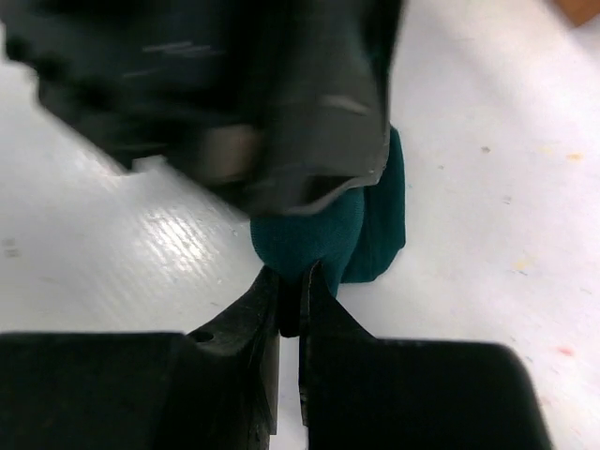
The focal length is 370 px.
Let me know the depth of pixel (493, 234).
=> 17.0 cm.
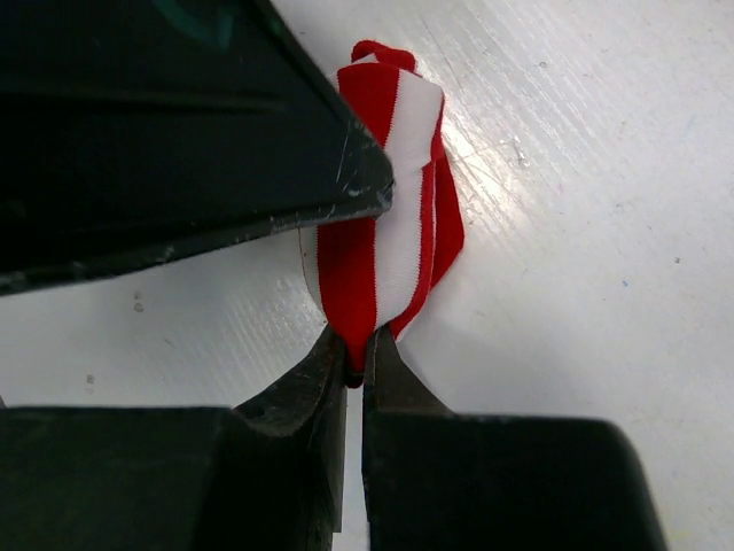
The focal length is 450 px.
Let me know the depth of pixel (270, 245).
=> 17.2 cm.
